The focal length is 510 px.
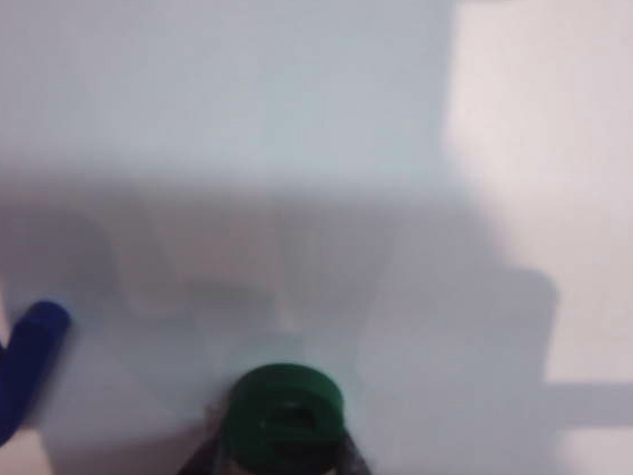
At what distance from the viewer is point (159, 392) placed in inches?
3.85

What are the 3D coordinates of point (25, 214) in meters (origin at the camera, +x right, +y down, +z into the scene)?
(-0.046, -0.004, 0.083)

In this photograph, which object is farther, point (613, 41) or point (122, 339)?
point (122, 339)

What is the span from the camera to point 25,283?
8.8 cm

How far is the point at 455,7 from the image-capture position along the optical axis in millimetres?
70

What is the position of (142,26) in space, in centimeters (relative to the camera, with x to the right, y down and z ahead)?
(-2.4, -2.9, 7.1)

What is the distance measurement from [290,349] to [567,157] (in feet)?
0.18

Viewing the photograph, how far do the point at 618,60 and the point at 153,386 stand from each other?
0.09 m

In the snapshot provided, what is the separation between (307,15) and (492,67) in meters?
0.03

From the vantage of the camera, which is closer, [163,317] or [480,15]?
[480,15]

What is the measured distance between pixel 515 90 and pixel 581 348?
0.164 feet

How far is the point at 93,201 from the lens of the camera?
0.08m

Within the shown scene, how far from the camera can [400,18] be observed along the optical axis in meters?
0.07

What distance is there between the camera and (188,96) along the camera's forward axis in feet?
0.25

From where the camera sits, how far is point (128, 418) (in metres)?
0.10

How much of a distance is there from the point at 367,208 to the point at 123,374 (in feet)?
0.18

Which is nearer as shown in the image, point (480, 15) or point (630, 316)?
point (480, 15)

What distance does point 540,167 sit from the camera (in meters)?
0.08

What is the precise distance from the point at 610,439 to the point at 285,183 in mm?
84

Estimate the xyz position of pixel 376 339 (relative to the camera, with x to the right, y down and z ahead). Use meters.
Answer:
(0.011, 0.018, 0.093)

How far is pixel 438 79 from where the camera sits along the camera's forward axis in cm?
7.4
